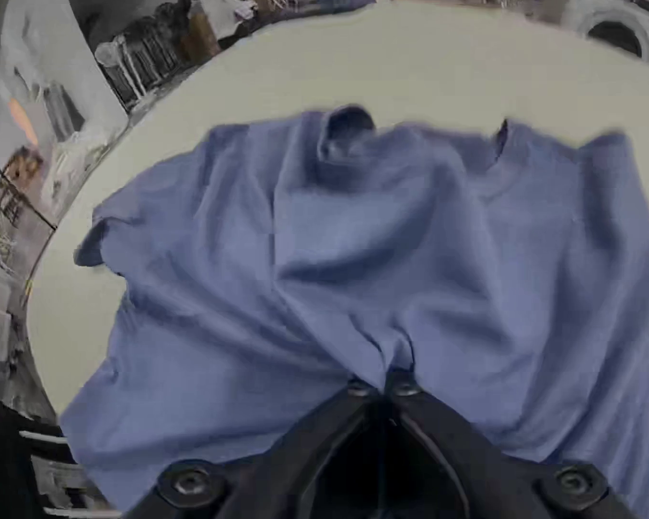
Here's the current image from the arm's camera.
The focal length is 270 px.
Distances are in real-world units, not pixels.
The segment joining the spot at (501, 25) and the spot at (528, 28) has a length of 8.1 centimetres.
In the real scene, the spot at (324, 253) and the spot at (316, 85) are separated by 22.2 centimetres, point to point.
The spot at (168, 146) has a depth from the camera of 27.9 centimetres.
Relative to the camera, the spot at (324, 253) sits at a depth of 15.3 centimetres.
Seen from the camera, the spot at (216, 72) lies at a depth of 39.8 centimetres.
In camera coordinates, the spot at (528, 28) has a depth of 33.6 centimetres.
